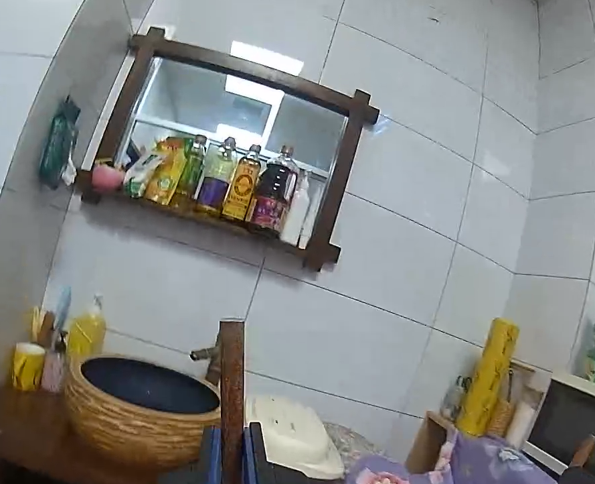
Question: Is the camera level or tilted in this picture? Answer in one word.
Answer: Tilted

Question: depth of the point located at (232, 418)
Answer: 0.10 metres

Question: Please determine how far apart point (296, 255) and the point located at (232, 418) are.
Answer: 1.04 metres

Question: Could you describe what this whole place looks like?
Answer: It is a corner with pale tiled walls, where a wood-framed mirror hangs with a row of bottles and packets along its bottom ledge. Below it, a round basin with a textured tan outside and a dark inside sits on a brown counter. More household items are gathered to the right, including purple fabric and a tall yellow roll.

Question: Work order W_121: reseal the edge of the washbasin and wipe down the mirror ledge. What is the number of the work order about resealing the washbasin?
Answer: W_121

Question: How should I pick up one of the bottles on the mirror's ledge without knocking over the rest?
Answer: Grip it around the middle and lift straight up.

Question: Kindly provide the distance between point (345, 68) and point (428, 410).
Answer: 1.16 metres

